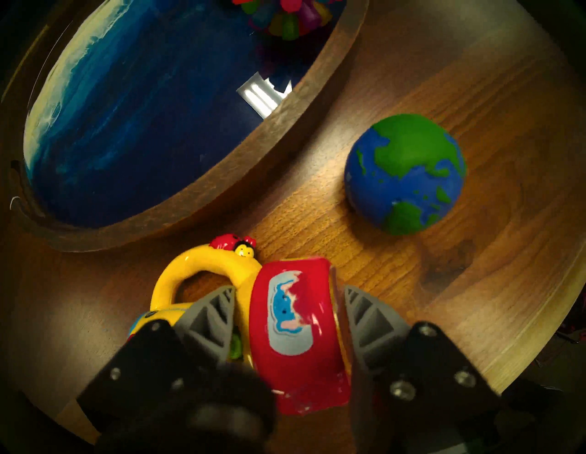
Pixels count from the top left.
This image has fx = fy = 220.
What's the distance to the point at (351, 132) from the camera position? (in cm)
Approximately 15.7 centimetres.

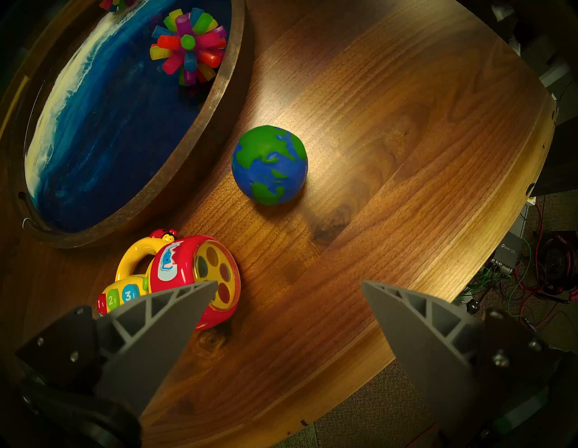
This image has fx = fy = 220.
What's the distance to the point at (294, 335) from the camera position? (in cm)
Approximately 21.5 centimetres.

